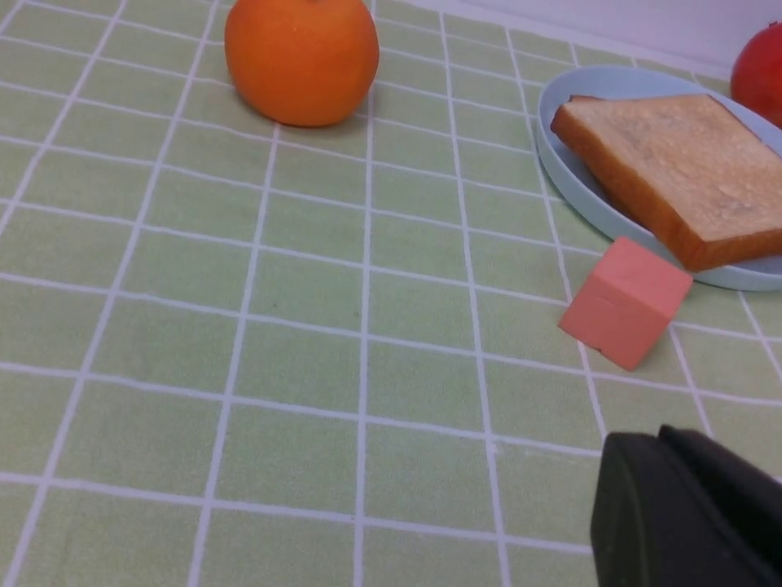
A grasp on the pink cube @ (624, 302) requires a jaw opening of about 4cm.
